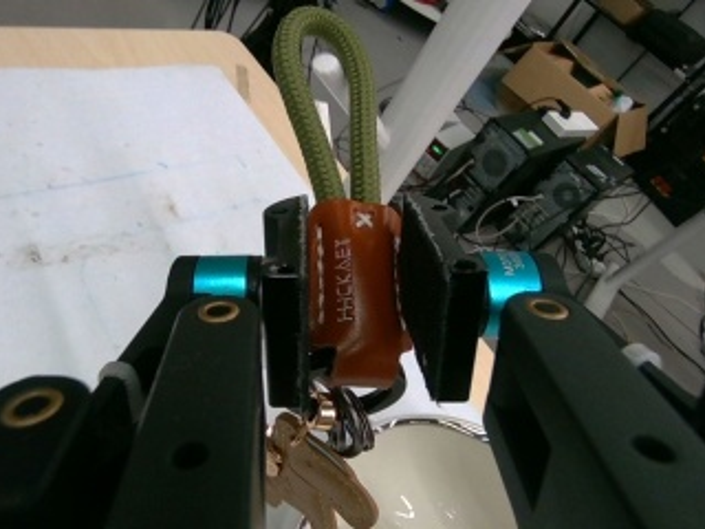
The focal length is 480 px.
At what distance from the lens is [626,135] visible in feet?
7.309

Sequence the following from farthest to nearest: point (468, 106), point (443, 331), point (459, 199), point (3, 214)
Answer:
point (468, 106), point (459, 199), point (3, 214), point (443, 331)

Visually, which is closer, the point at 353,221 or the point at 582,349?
the point at 582,349

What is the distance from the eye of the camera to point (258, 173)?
1.361ft

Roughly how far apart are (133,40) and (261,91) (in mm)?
136

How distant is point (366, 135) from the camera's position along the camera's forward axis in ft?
0.384

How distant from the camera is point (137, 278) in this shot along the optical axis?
30.4 centimetres

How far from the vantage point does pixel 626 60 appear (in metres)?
2.712

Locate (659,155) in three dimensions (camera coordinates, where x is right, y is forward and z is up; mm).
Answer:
(1484, 2426, 531)

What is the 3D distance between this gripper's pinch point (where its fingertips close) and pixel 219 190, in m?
0.298

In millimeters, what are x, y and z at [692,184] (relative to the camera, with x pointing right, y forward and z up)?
(1570, 2329, 374)

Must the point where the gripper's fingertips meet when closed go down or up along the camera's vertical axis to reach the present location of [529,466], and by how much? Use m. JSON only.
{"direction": "down", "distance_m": 0.023}

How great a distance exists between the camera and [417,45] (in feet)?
8.007

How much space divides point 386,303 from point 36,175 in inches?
12.56

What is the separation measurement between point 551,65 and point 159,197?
2250mm

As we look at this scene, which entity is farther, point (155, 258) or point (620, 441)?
point (155, 258)

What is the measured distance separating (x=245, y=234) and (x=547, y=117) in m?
1.416

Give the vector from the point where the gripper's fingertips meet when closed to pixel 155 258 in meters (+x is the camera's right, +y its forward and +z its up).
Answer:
(-0.135, 0.205, 0.010)

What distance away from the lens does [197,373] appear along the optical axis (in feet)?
0.194

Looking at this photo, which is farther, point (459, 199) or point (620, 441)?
point (459, 199)

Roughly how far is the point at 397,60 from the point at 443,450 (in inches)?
89.45

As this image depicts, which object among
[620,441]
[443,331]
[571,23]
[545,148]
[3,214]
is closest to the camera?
[620,441]

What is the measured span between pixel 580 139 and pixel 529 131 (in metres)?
0.234

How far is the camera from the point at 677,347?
172.1cm

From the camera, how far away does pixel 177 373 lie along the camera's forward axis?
2.32 inches

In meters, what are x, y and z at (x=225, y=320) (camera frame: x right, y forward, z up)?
(-0.019, 0.070, -0.008)

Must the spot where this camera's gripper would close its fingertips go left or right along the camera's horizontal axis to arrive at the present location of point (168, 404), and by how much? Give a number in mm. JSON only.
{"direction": "left", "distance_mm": 22}
